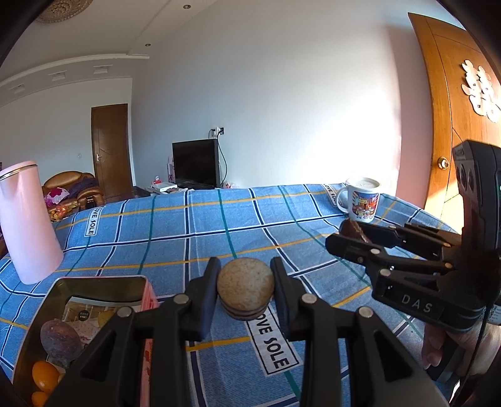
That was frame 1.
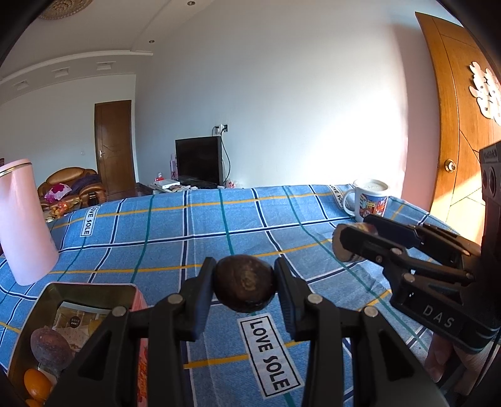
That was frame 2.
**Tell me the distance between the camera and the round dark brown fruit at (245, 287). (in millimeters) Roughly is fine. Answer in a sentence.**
I'd say 98 mm.

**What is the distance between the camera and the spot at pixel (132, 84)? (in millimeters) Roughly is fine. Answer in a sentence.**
The spot at pixel (132, 84) sits about 3004 mm away.

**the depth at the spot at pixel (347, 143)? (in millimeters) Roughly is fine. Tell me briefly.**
Depth: 994 mm.

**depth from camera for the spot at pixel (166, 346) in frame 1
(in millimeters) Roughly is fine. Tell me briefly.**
Maybe 50 mm.

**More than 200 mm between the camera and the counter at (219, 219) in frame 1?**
Yes.

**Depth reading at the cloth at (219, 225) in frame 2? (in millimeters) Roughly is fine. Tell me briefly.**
Close to 368 mm.

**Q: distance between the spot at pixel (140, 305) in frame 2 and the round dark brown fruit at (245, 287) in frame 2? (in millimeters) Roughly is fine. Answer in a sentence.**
That's roughly 124 mm.

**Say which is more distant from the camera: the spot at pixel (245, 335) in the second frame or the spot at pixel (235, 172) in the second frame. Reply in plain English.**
The spot at pixel (235, 172) in the second frame, by depth.

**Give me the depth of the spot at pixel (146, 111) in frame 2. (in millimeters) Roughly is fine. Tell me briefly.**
Maybe 2822 mm.

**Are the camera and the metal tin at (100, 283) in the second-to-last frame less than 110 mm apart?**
No.

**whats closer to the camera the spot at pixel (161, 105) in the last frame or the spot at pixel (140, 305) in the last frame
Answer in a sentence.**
It's the spot at pixel (140, 305) in the last frame.

